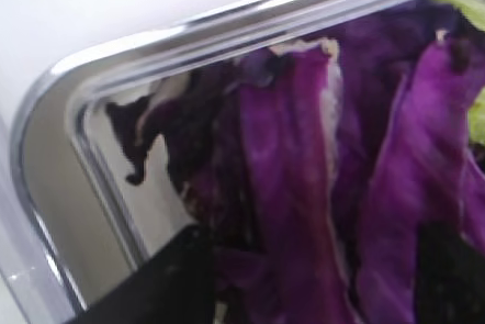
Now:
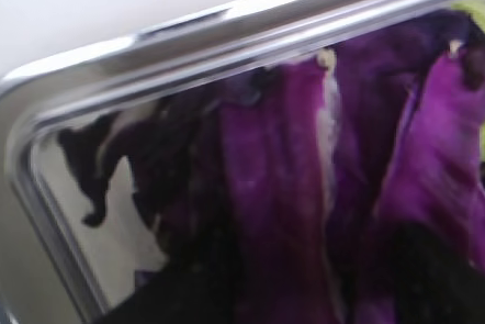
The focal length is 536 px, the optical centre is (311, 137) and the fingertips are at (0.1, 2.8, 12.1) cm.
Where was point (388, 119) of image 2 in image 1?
[386, 101]
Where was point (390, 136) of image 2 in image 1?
[386, 115]
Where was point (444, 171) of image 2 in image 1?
[434, 147]
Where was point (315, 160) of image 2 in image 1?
[319, 134]
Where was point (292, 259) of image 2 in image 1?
[301, 224]
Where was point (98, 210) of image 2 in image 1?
[138, 172]
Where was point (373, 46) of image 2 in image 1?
[373, 37]
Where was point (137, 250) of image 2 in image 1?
[170, 212]
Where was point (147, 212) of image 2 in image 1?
[177, 180]
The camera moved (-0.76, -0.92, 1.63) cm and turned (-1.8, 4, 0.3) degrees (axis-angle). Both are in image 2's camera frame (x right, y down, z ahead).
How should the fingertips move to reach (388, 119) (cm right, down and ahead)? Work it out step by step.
In image 1: (386, 101)
Lens distortion: small
With the camera's turn undone = (386, 101) rotated by (1.8, -4, -0.3) degrees = (348, 84)
Shift in x = 348 - 388 = -40 px
Pixels from centre = 348 - 311 = 37 px
Depth = (focal length · move right - pixels from centre · move ahead) / shift = (536 · (-0.76) - 37 · 1.63) / (-40) = (-407.36 - 60.31) / (-40) = -467.67 / (-40) = 11.7 cm
Right of the camera = (x - centre x) · depth / focal length = (388 - 311) · 11.7 / 536 = 1.7 cm
Down from the camera = (y - centre y) · depth / focal length = (119 - 137) · 11.7 / 536 = -0.4 cm
From the fingertips = (right, down, depth) - fingertips = (1.7, -0.4, 11.7) - (0.1, 2.8, 12.1) = (1.6, -3.2, -0.4) cm
Would the fingertips close on that exact spot? no
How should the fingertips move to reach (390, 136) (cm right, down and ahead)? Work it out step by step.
In image 1: (386, 115)
Lens distortion: small
With the camera's turn undone = (386, 115) rotated by (1.8, -4, -0.3) degrees = (348, 98)
Shift in x = 348 - 390 = -42 px
Pixels from centre = 348 - 311 = 37 px
Depth = (focal length · move right - pixels from centre · move ahead) / shift = (536 · (-0.76) - 37 · 1.63) / (-42) = (-407.36 - 60.31) / (-42) = -467.67 / (-42) = 11.1 cm
Right of the camera = (x - centre x) · depth / focal length = (390 - 311) · 11.1 / 536 = 1.6 cm
Down from the camera = (y - centre y) · depth / focal length = (136 - 137) · 11.1 / 536 = 0.0 cm
From the fingertips = (right, down, depth) - fingertips = (1.6, 0.0, 11.1) - (0.1, 2.8, 12.1) = (1.5, -2.8, -1.0) cm
Would the fingertips close on that exact spot? no
